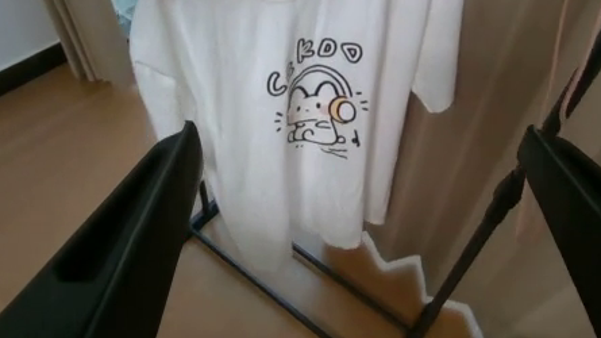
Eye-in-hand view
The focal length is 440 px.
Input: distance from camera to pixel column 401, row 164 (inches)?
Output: Depth: 37.0 in.
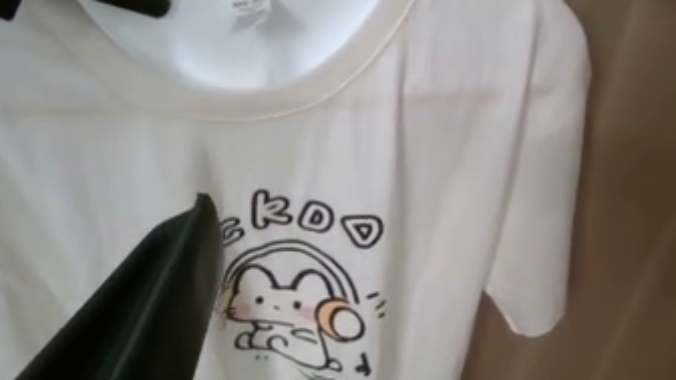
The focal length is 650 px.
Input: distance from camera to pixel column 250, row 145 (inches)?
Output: Depth: 18.8 in.
